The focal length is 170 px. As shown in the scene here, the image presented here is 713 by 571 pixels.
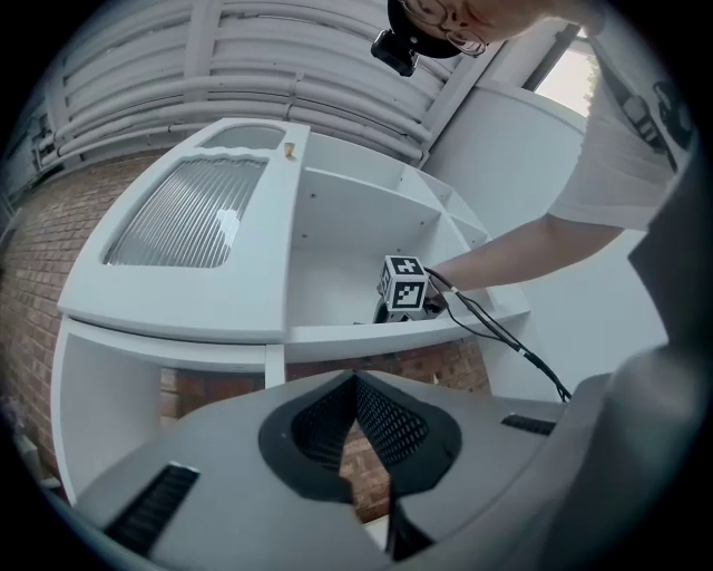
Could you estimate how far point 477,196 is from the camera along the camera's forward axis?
860 millimetres

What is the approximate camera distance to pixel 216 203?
16.9 cm

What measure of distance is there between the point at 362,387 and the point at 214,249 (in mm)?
183

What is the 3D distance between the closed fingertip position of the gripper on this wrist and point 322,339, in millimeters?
55

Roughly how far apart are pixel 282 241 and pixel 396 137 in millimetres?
1631

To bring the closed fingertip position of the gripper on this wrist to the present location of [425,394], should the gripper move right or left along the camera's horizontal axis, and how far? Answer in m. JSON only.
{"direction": "right", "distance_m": 0.027}

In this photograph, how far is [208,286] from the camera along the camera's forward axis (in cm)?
11.6

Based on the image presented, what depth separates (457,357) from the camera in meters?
0.610

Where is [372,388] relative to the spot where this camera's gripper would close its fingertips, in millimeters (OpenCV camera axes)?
(1, 4, -25)

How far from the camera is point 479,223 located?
595 millimetres

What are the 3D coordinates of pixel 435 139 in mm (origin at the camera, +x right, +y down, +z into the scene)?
(660, -1216, 1065)

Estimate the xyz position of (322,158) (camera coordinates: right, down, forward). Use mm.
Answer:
(-121, -459, 519)

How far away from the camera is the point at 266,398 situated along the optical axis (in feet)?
0.226

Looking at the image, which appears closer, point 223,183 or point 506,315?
point 223,183

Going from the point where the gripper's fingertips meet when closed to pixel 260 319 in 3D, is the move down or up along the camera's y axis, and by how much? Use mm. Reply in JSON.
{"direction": "up", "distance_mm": 27}

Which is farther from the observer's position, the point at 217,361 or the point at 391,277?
the point at 391,277

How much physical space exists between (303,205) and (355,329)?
0.325 m

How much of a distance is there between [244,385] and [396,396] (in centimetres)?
41.4

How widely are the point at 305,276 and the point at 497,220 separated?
1053mm

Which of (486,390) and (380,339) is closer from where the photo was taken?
(380,339)

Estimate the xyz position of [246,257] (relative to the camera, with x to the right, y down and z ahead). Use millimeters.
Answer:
(-103, -27, 142)

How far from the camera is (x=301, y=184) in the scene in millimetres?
315

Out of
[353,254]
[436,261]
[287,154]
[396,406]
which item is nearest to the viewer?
[396,406]

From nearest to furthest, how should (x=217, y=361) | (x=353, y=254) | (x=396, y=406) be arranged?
(x=396, y=406) < (x=217, y=361) < (x=353, y=254)

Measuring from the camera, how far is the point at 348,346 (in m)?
0.194

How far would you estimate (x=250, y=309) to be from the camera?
4.77 inches

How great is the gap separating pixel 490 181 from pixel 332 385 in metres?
1.282
